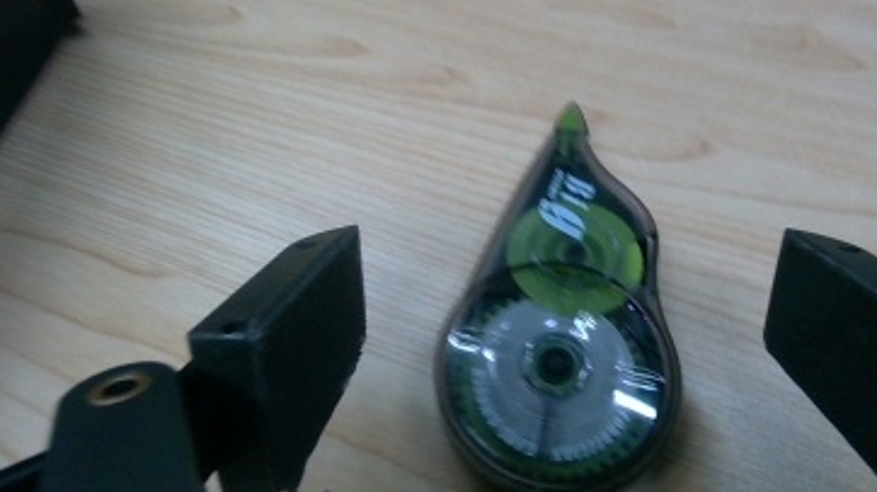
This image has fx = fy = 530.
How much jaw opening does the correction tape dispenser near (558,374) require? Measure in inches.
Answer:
1.9
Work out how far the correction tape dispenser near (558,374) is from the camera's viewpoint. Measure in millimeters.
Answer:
102
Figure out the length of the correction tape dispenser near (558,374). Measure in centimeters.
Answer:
6.8
